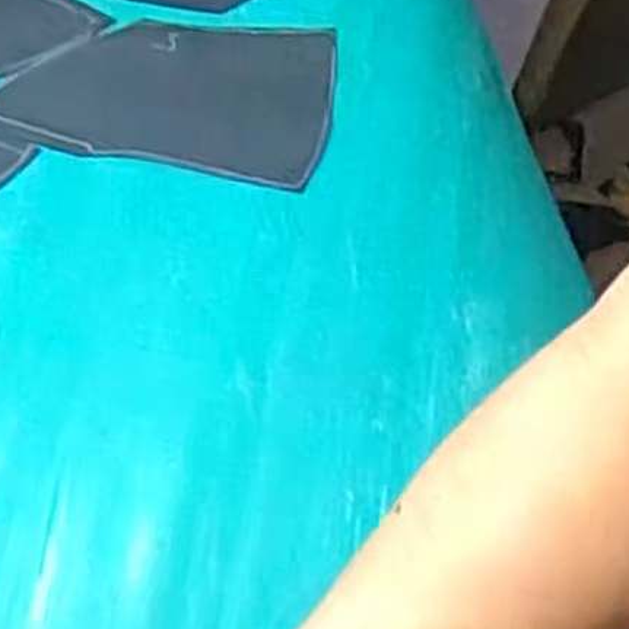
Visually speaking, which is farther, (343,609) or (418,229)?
(418,229)

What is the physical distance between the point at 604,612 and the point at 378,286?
22.0 cm

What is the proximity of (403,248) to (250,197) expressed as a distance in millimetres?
73

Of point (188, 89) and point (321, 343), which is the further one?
point (188, 89)

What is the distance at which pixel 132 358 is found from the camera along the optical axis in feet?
1.545

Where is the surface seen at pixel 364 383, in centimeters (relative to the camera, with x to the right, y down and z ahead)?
(2.1, 2.9, 47.0)

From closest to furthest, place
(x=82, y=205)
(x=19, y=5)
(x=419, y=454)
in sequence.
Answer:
(x=419, y=454) → (x=82, y=205) → (x=19, y=5)

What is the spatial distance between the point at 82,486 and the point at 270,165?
0.173m

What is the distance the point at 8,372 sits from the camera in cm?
46.2

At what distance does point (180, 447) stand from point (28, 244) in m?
0.117

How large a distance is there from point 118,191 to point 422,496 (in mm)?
244

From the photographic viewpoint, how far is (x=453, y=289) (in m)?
0.493

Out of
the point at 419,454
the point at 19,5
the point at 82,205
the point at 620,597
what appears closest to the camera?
the point at 620,597

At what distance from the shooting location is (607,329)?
1.013 feet

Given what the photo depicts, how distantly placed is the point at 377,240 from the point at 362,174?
3.5 cm

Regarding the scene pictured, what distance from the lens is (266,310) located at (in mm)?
484

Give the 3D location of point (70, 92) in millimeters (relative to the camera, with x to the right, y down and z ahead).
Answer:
(-116, -105, 536)

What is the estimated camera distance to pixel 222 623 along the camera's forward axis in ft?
1.360

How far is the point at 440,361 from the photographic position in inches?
18.64

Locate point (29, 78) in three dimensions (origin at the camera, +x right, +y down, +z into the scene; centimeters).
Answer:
(-13.5, -11.2, 53.7)

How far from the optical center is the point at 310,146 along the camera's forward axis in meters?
0.522

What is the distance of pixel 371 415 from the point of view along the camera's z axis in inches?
18.19

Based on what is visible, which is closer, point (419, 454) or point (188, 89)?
point (419, 454)
